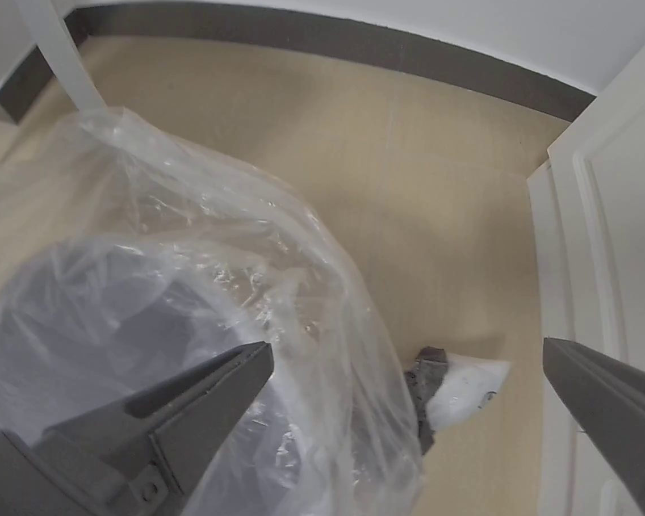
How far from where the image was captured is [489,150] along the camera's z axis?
1.451 feet

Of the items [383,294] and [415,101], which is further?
[415,101]

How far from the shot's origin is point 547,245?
353 mm

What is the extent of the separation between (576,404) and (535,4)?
1.823 feet

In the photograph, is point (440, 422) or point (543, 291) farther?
point (543, 291)

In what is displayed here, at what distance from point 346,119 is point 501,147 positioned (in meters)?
0.290

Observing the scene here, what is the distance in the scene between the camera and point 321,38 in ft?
1.537

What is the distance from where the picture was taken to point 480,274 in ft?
1.258

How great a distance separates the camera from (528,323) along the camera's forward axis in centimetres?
35.9

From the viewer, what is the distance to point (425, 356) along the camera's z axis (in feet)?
1.067

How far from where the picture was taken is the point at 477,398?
10.74 inches

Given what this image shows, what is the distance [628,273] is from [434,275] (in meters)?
0.241

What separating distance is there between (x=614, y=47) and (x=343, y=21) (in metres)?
0.518

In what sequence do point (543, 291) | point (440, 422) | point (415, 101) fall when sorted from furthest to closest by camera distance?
point (415, 101), point (543, 291), point (440, 422)

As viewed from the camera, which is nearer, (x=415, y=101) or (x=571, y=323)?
(x=571, y=323)

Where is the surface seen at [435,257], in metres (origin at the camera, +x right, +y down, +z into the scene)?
(0.156, 0.002, 0.393)

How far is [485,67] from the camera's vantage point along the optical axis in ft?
1.377

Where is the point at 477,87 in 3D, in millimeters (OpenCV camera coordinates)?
(301, -341, 469)

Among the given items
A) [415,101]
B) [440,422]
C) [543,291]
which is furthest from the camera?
[415,101]

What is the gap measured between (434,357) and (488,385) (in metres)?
0.069

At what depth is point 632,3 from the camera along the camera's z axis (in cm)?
17.8

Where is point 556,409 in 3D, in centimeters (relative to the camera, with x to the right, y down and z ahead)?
(28.2, 21.5, 29.0)

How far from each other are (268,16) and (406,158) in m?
0.379
